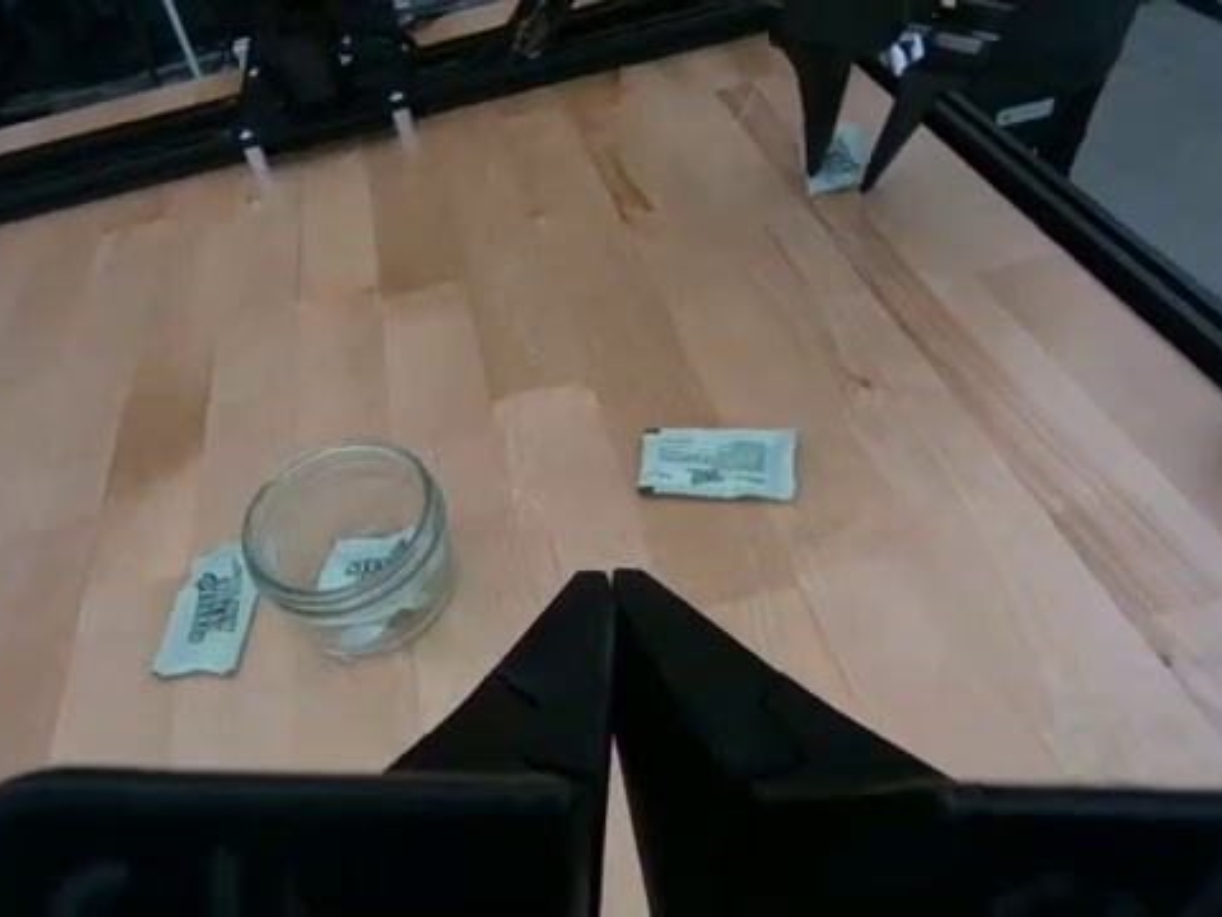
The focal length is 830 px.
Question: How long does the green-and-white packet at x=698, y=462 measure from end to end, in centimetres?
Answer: Somewhere around 6.0 centimetres.

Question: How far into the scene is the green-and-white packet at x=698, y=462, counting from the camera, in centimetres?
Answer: Maybe 33.7 centimetres.

